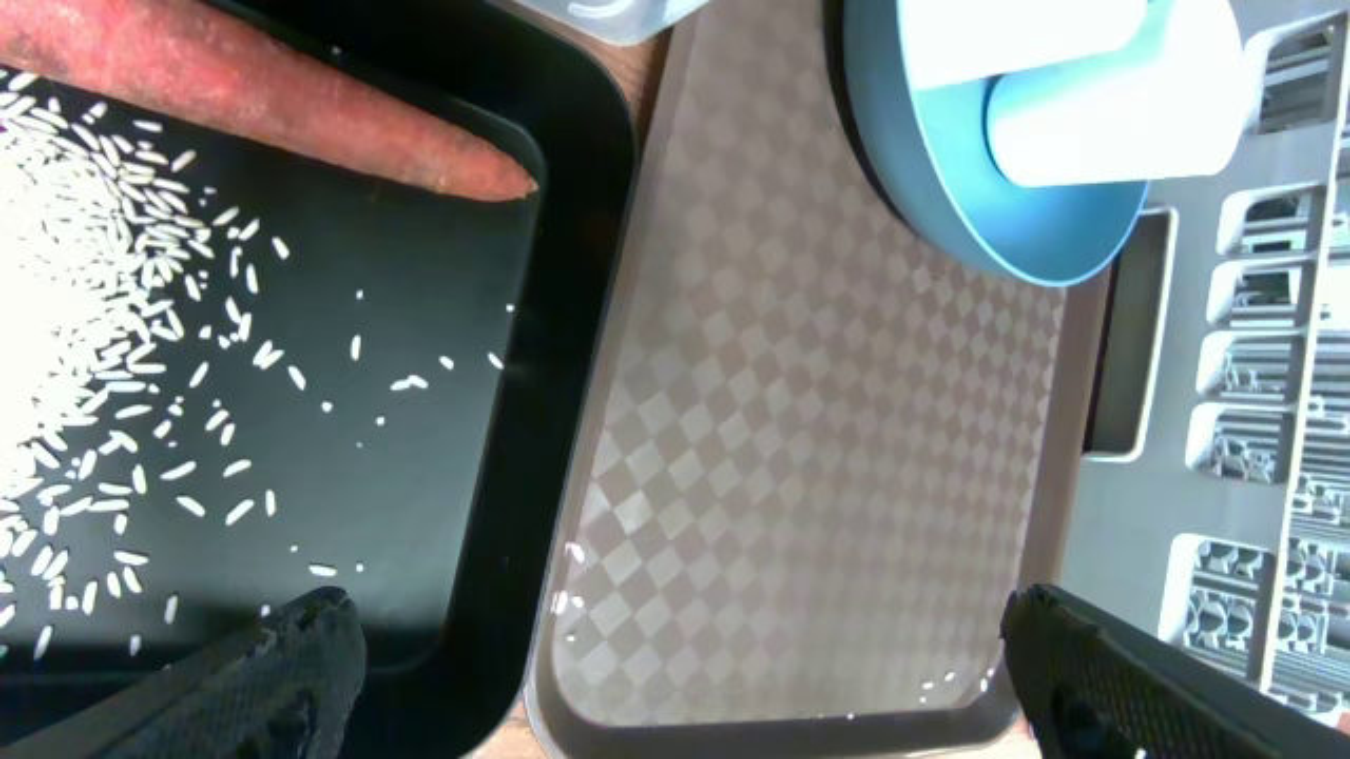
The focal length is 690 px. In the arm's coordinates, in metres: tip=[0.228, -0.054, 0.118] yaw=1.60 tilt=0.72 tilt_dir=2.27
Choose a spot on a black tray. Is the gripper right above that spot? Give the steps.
Black tray: pixel (425, 504)
Where the gripper would land: (434, 487)
Error right in the picture ≈ -0.003 m
Error up in the picture ≈ -0.005 m
Picture right, in the arm's axes = (cos(yaw), sin(yaw)) = (cos(1.60), sin(1.60)) = (-0.029, 1.000)
Picture up, in the arm's axes = (-sin(yaw), cos(yaw)) = (-1.000, -0.029)
Move = error right × picture right + error up × picture up = -0.003 × (-0.029, 1.000) + (-0.005) × (-1.000, -0.029) = (0.005, -0.003) m
Target = tip + move = (0.228, -0.054) + (0.005, -0.003) = (0.233, -0.057) m
Distance to move = √(0.005² + (-0.003)²) = 0.006 m
Lined up (within 0.02 m)? 0.006 < 0.02, so yes
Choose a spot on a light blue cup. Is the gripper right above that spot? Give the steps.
Light blue cup: pixel (1043, 235)
Where the gripper would land: (434, 487)
Error right in the picture ≈ 0.277 m
Error up in the picture ≈ 0.098 m
Picture right, in the arm's axes = (cos(yaw), sin(yaw)) = (cos(1.60), sin(1.60)) = (-0.029, 1.000)
Picture up, in the arm's axes = (-sin(yaw), cos(yaw)) = (-1.000, -0.029)
Move = error right × picture right + error up × picture up = 0.277 × (-0.029, 1.000) + 0.098 × (-1.000, -0.029) = (-0.106, 0.274) m
Target = tip + move = (0.228, -0.054) + (-0.106, 0.274) = (0.122, 0.220) m
Distance to move = √((-0.106)² + 0.274²) = 0.294 m
Lined up (within 0.02 m)? 0.294 ≥ 0.02, so no
